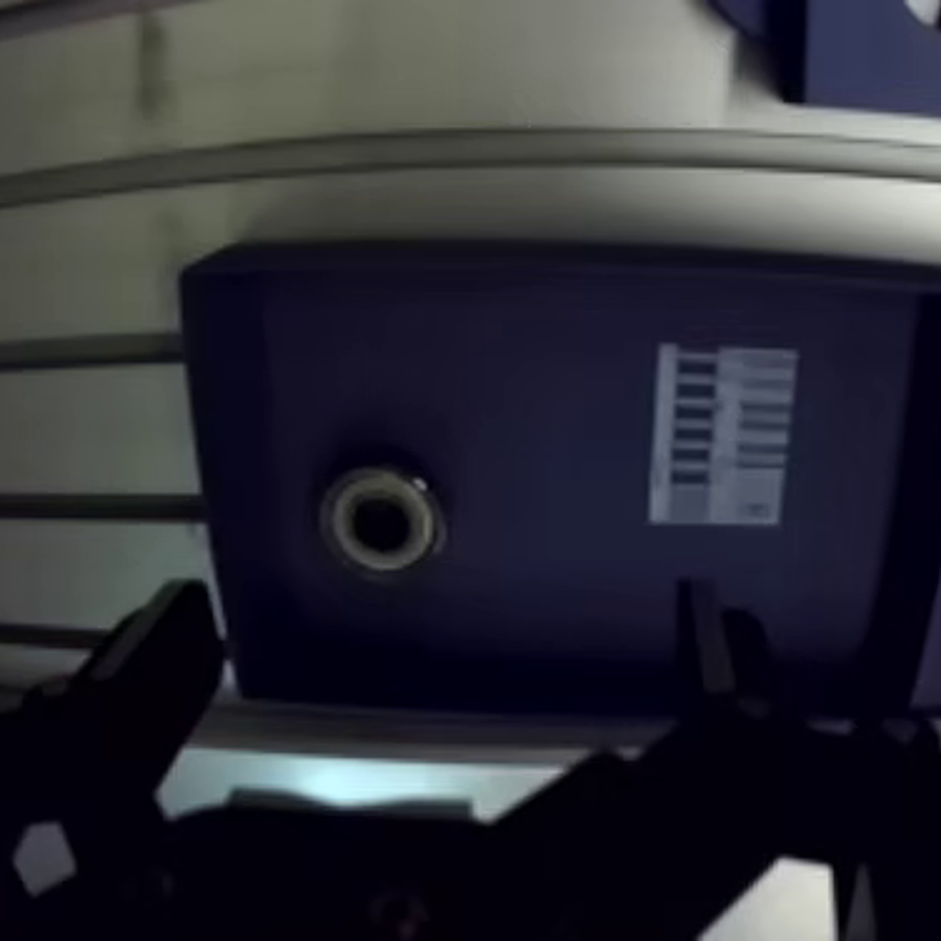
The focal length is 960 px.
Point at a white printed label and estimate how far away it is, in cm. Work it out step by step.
Pixel: (724, 384)
Edge pixels: (655, 432), (790, 441)
Span in pixels = √((790 − 655)² + (441 − 432)²) = 135 px
Real span ≈ 3.6 cm
Distance from the camera = focal length × real span / span in pixels = 960 × 3.6 / 135 = 25.6 cm
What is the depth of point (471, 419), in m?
0.250
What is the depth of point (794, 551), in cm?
26.7
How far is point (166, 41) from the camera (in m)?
0.211
